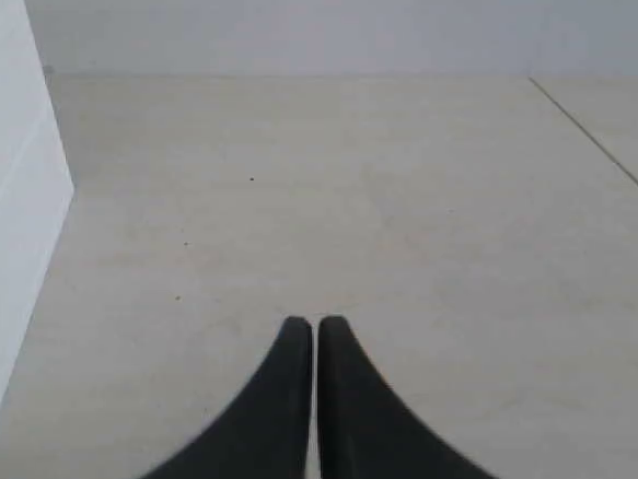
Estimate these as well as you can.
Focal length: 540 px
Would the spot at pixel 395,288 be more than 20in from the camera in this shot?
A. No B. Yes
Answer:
A.
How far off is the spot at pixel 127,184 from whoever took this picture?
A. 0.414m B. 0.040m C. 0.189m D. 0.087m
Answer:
A.
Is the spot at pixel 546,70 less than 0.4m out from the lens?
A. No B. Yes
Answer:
A.
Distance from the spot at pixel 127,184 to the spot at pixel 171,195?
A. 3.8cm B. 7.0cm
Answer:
A.
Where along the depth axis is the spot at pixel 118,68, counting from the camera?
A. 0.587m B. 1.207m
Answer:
A.
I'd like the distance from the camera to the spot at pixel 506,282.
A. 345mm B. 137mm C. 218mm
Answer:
A.
